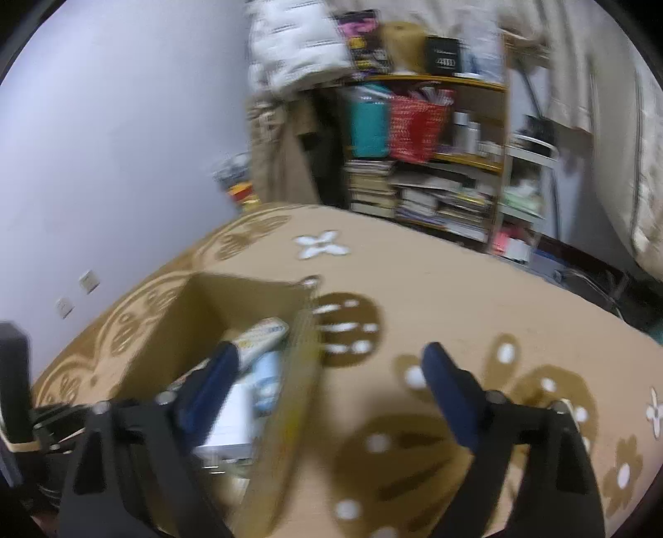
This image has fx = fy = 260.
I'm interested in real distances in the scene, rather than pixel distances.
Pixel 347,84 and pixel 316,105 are 0.233 metres apart.
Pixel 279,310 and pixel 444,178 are 0.988 metres apart.
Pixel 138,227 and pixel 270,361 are 1.145 metres apart.
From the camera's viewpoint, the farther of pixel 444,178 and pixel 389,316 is pixel 444,178.
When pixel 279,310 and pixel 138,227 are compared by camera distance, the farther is pixel 138,227.
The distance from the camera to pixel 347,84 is 0.817 metres.
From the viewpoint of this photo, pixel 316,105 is 1.005 metres away.
